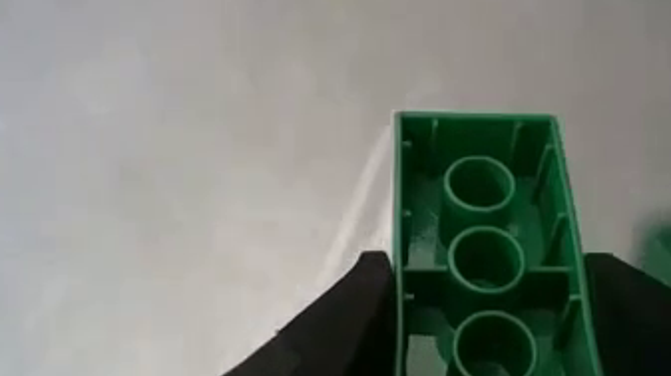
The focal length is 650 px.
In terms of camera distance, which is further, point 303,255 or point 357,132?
point 357,132

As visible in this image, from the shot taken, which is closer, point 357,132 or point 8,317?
point 8,317

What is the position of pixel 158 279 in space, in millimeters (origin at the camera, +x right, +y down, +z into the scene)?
(-50, 26, 194)

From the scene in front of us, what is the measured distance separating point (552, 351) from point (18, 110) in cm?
22.4

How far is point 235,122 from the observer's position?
23.9 cm

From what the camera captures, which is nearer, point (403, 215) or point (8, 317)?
point (403, 215)

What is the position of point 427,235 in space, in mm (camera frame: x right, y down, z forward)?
(17, 9, 116)

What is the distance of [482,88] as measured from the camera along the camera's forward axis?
0.240m

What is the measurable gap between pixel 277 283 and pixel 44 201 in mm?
87

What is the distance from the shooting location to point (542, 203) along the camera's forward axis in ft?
0.378

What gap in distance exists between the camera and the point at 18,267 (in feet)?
0.663

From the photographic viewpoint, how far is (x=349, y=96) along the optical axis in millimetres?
244

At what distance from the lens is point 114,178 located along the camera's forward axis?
0.738 feet

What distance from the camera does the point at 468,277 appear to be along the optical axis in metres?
0.111

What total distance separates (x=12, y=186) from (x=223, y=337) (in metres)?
0.100

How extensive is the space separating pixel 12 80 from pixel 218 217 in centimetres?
12.0

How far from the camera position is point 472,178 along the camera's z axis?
0.117 meters
